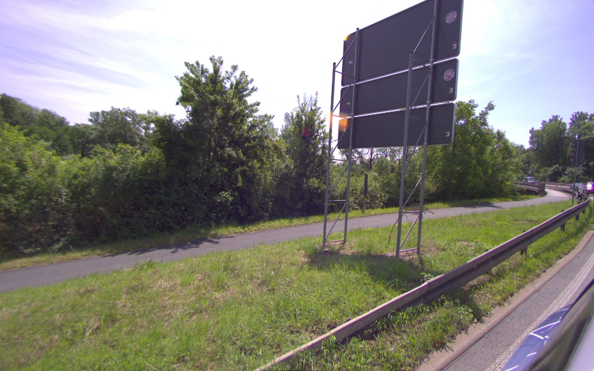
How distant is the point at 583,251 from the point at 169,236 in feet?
35.8

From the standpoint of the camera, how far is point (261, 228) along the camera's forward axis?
11297 mm

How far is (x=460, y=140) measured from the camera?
847 inches

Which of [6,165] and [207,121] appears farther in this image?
[207,121]

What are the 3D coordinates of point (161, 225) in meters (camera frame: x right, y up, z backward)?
(-4.49, -1.43, -10.48)

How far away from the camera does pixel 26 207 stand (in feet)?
28.7

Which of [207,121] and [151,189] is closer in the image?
[151,189]

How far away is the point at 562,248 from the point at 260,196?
9.60 metres

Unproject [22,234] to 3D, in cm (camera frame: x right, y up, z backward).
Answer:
(-772, -144, -877)

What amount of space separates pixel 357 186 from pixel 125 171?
37.8 ft

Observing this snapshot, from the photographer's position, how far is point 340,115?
800cm

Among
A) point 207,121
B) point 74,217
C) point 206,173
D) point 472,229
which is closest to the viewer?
point 472,229

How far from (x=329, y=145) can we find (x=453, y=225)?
500 cm

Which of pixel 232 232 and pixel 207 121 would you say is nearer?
pixel 232 232

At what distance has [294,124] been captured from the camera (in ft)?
53.2

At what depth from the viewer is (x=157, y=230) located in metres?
10.3

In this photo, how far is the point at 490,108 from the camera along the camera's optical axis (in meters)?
21.1

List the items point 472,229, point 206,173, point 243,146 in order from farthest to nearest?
1. point 243,146
2. point 206,173
3. point 472,229

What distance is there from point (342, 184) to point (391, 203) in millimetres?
3438

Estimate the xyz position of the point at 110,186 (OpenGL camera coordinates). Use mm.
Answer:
(-6018, -148, -10142)

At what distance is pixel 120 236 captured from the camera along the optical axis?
31.6 feet

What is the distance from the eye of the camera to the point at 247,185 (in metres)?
12.6

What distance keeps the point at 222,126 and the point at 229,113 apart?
102cm
